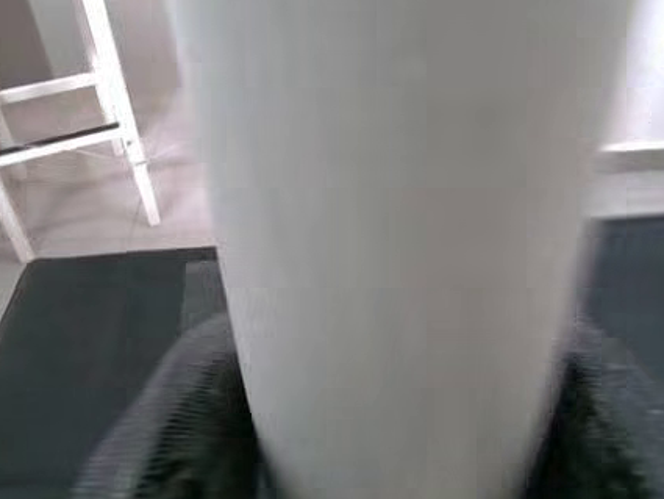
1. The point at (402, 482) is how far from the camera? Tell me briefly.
That's 65 millimeters.
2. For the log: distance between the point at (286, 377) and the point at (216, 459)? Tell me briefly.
About 12 millimeters apart.
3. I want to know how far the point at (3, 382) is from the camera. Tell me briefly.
Estimated at 323 millimeters.
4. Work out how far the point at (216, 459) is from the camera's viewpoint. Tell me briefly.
64 millimeters from the camera.
